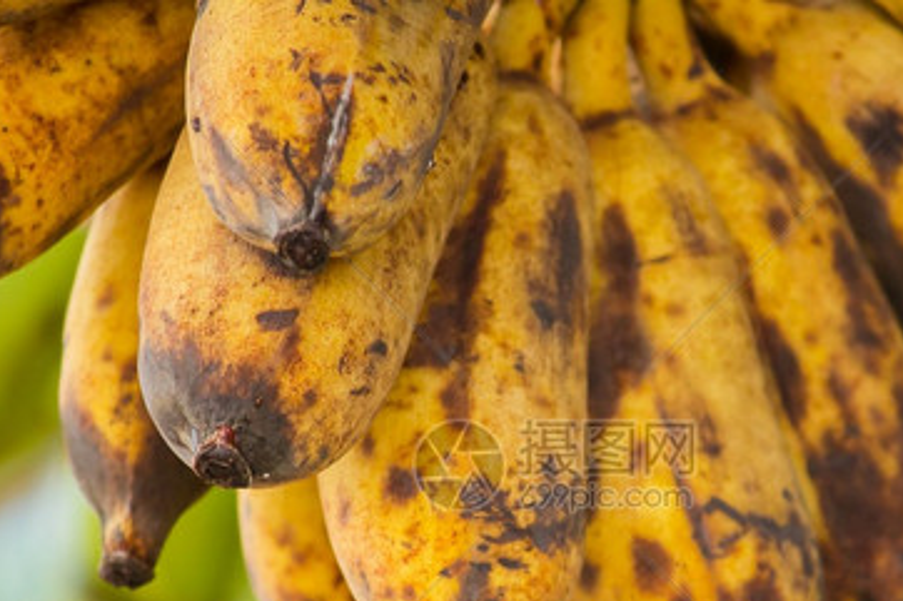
### Give me the range from the camera to the surface at (x=305, y=105). [inches] Roughly is fine. Return JSON.
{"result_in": 14}

### How far is the ripe banana at (x=280, y=322) from where the picture was taken in inches? Roughly is fine. Return JSON.
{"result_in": 15}

### How far from the camera would you say the surface at (x=258, y=155) is in inches? Roughly is fine. Return JSON.
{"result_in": 14}

